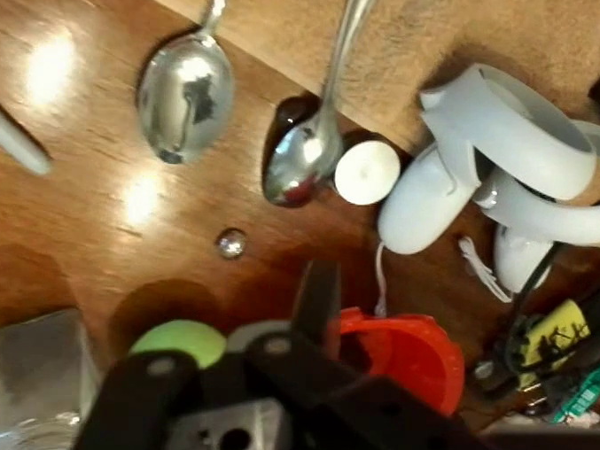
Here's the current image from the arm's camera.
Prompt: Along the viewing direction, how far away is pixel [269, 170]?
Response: 37.3 cm

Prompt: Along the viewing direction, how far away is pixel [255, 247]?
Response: 40.3 cm

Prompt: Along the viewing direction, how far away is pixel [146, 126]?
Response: 33.8 cm

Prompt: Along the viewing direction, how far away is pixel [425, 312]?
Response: 47.0 cm

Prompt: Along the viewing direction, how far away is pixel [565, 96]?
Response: 40.9 cm

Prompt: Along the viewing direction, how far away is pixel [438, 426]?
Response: 8.6 cm

